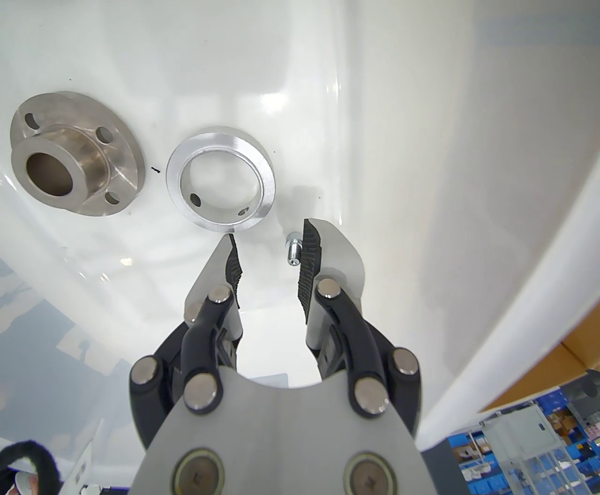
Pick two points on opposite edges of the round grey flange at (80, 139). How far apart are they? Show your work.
Actual size ≈ 4.7 cm
Opposite edges: (62, 208), (91, 98)
Apparent size = √((91 - 62)² + (208 - 98)²) = 114 px
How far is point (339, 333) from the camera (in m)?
0.073
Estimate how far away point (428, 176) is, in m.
0.123
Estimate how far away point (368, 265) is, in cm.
16.2
